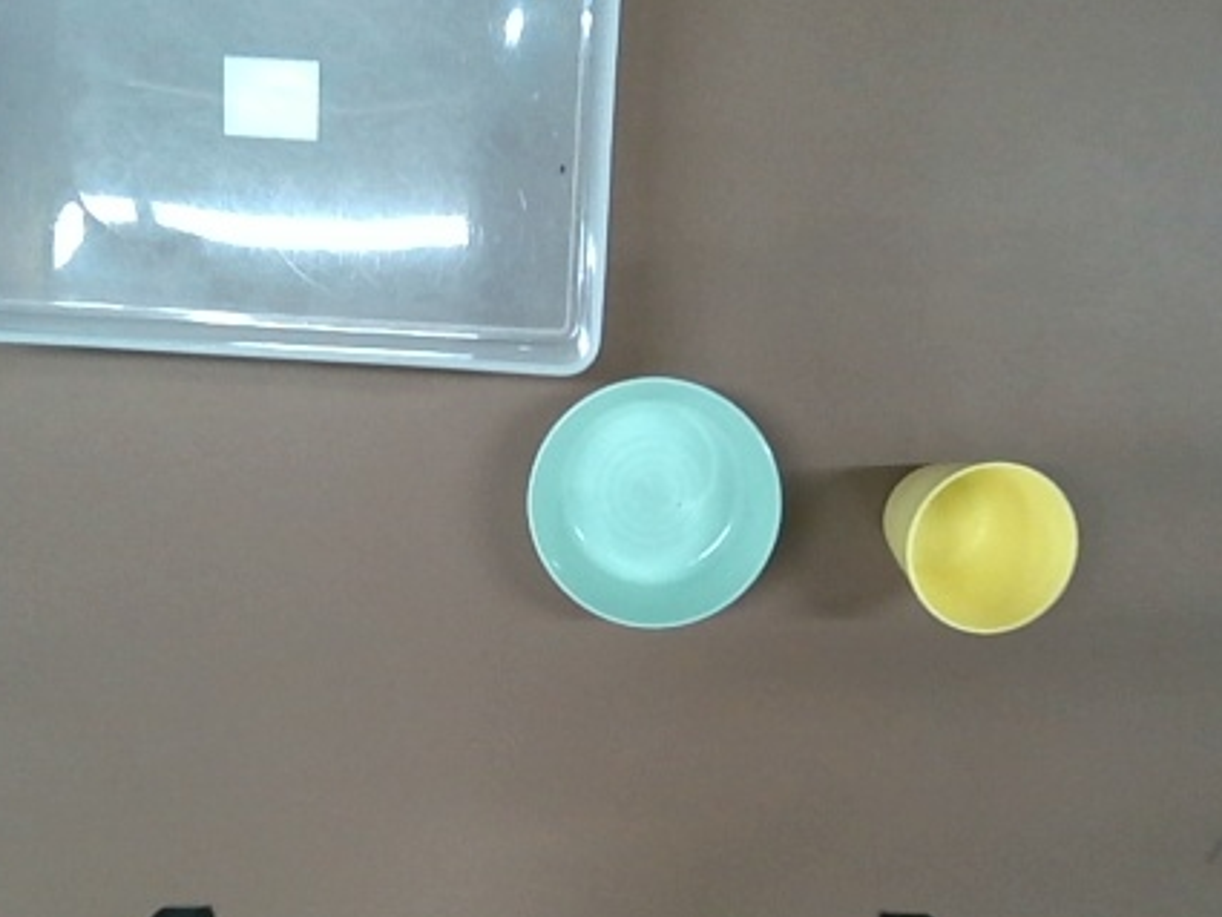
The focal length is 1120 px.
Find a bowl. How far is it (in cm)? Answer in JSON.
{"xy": [657, 501], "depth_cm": 56.9}
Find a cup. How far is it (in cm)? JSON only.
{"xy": [984, 547], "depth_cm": 54.3}
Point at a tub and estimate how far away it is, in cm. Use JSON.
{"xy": [33, 202], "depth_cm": 53.7}
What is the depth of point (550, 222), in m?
0.54
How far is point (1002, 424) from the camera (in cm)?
56.5
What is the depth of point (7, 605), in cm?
57.5
